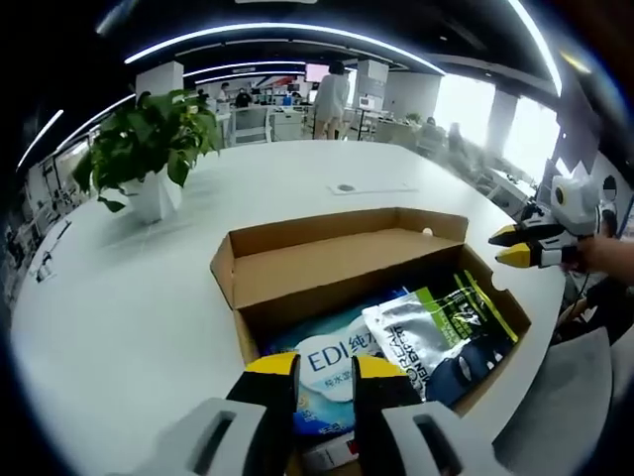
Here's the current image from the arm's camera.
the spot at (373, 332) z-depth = 174mm
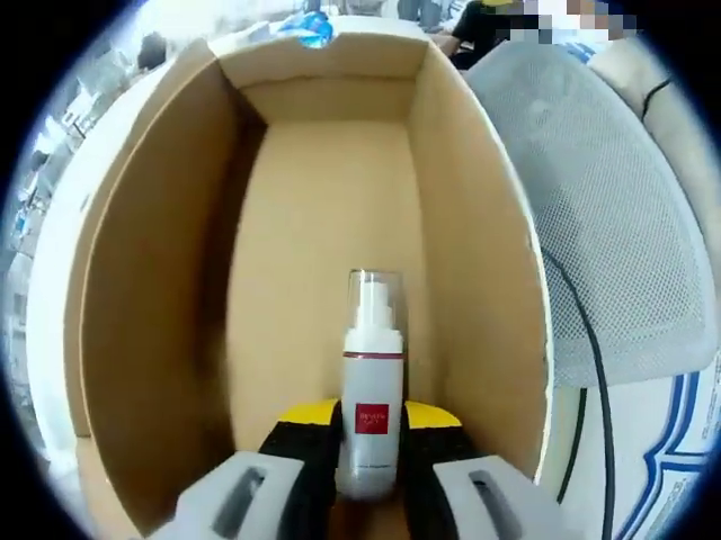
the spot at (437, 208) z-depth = 122mm
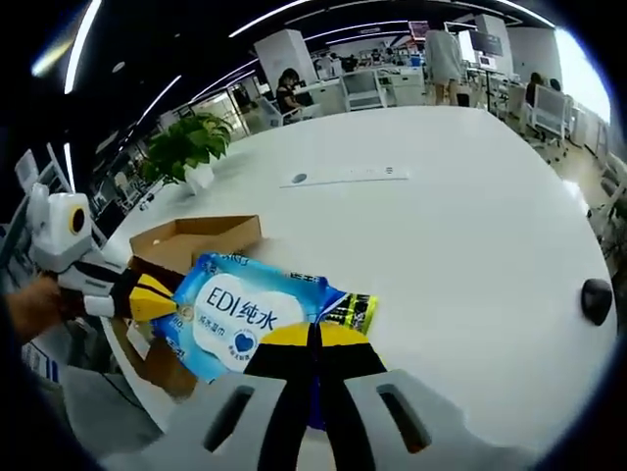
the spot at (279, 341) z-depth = 87mm
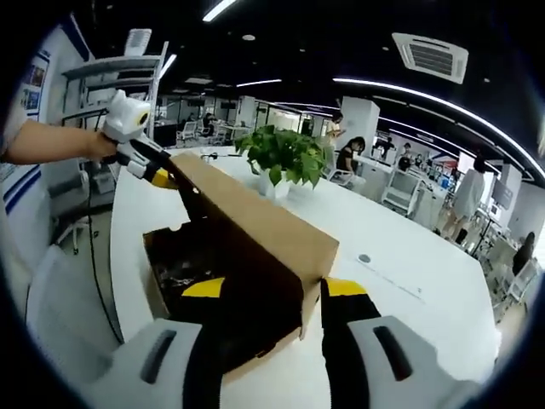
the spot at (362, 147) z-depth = 2571mm
